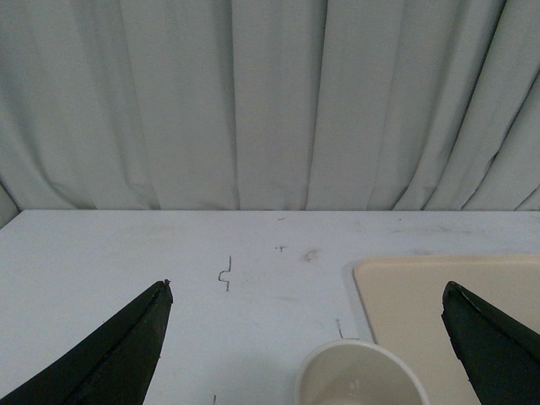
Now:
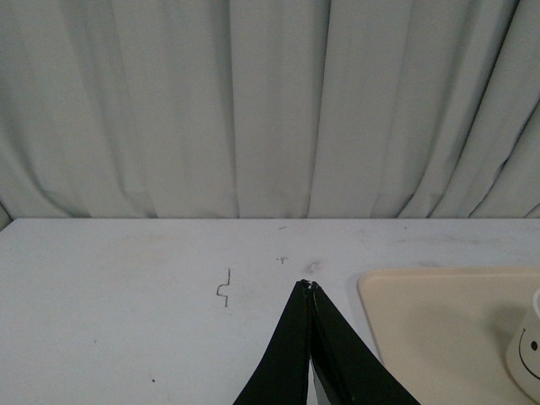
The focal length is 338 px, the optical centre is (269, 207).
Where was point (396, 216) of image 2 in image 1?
[392, 208]
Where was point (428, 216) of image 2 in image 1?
[422, 208]
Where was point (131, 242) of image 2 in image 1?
[135, 232]
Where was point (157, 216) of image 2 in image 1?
[160, 207]
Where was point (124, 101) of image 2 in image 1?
[130, 96]
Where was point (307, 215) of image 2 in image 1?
[305, 207]
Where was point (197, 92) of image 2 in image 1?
[200, 87]
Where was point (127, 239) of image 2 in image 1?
[132, 229]
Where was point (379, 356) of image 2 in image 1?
[372, 336]
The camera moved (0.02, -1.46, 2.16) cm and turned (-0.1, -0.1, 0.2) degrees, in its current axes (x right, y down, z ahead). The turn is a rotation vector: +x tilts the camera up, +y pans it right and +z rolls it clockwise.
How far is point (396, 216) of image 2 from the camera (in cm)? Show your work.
Same point in image 1: (392, 208)
Lens distortion: small
Corrected for the turn = (392, 208) rotated by (0.1, 0.1, -0.2) degrees = (393, 207)
Parallax in y = 207 - 216 = -9 px, too small to triangulate
Depth by eye ~ 59.5 cm
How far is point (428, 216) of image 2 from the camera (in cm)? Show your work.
Same point in image 1: (422, 208)
Lens distortion: small
Corrected for the turn = (422, 208) rotated by (0.1, 0.1, -0.2) degrees = (423, 207)
Parallax in y = 207 - 216 = -9 px, too small to triangulate
Depth by eye ~ 59.7 cm
